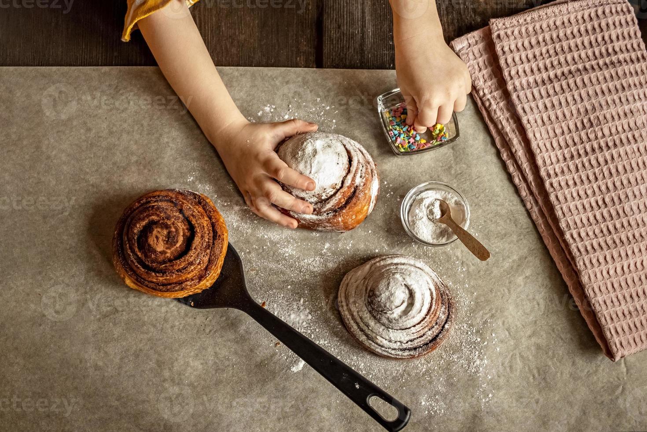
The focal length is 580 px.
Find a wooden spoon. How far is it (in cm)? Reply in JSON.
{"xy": [462, 233], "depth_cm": 51.2}
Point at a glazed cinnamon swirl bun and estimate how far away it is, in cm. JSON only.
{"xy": [169, 243], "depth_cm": 48.2}
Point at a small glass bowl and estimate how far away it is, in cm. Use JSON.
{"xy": [399, 100], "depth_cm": 55.3}
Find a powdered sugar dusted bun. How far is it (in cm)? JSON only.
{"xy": [396, 307], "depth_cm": 48.8}
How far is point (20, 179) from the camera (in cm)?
54.6
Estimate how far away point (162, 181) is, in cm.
54.8
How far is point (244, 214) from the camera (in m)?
0.547
